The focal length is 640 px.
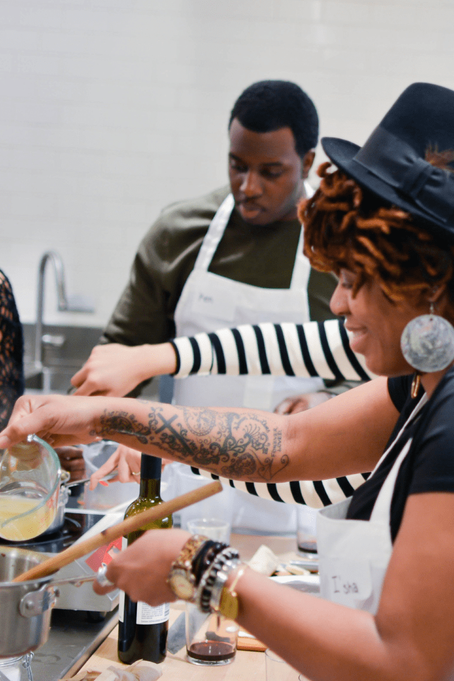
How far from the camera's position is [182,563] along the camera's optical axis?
705 millimetres

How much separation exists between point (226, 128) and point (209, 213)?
1.19m

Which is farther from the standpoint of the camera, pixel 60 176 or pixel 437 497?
pixel 60 176

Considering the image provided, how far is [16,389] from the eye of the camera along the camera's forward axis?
1706 millimetres

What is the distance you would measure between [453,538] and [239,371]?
1.03 m

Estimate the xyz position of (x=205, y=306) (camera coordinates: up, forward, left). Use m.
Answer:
(0.12, 2.16, 0.07)

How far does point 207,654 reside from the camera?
1016 mm

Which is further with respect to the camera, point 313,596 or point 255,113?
point 255,113

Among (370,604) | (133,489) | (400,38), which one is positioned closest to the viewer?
(370,604)

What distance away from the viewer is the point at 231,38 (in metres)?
3.19

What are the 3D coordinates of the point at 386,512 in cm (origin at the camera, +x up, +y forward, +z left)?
(-21, 79, -20)

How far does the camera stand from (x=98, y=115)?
3.27 m

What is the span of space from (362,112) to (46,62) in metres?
1.62

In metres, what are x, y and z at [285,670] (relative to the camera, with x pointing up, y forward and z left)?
(-0.42, 0.80, -0.07)

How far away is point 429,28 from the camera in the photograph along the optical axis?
316 cm

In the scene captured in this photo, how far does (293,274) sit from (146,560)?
5.04 ft

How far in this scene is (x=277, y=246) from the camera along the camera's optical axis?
2.19 meters

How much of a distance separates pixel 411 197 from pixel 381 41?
285 cm

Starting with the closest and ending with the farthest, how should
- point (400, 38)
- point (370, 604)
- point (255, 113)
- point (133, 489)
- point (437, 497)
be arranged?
point (437, 497) → point (370, 604) → point (133, 489) → point (255, 113) → point (400, 38)

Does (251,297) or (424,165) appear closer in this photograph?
(424,165)

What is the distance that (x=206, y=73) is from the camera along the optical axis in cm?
322

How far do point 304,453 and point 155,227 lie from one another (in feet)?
4.31

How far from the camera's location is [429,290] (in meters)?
0.74
